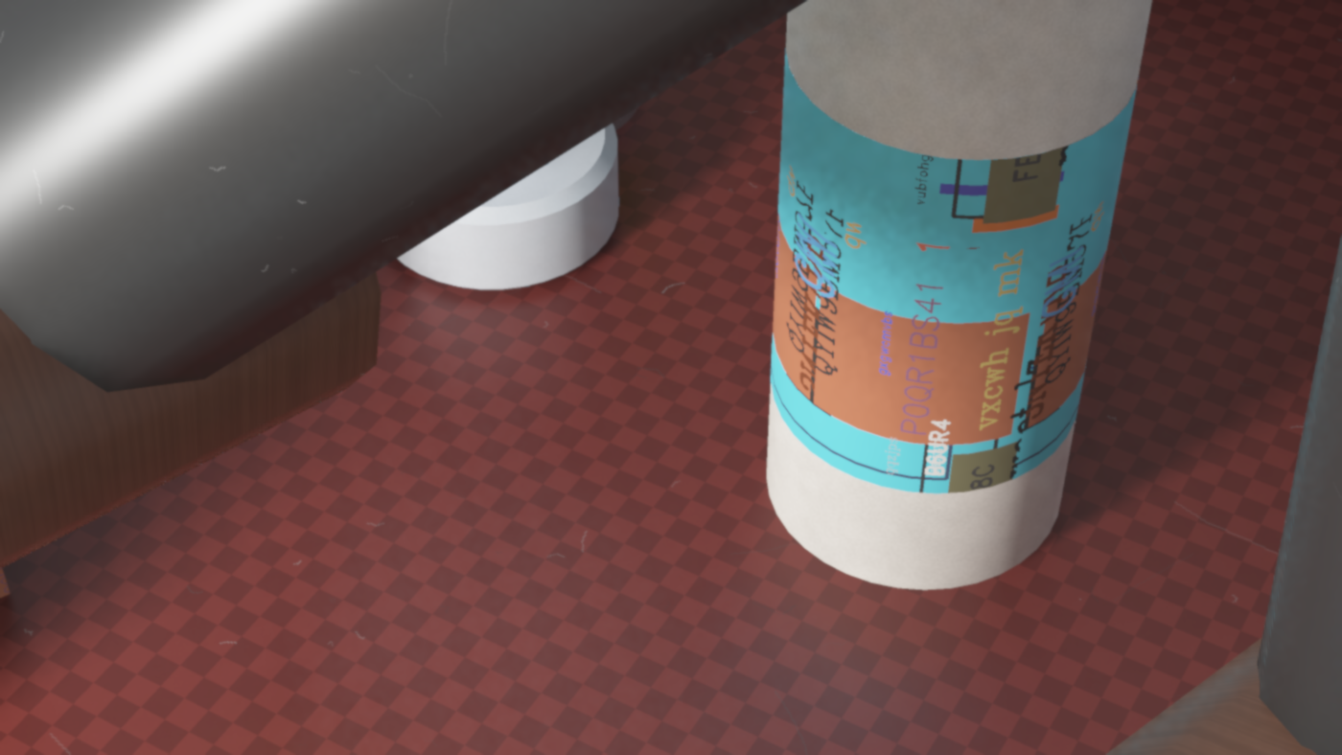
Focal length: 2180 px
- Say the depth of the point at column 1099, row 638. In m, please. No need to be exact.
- 0.61 m.
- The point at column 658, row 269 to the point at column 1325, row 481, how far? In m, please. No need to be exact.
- 0.41 m.
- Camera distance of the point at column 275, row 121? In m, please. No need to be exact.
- 0.28 m.
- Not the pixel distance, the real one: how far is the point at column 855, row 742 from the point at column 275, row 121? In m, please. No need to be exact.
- 0.34 m.
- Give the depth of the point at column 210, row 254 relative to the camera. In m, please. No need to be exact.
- 0.30 m.
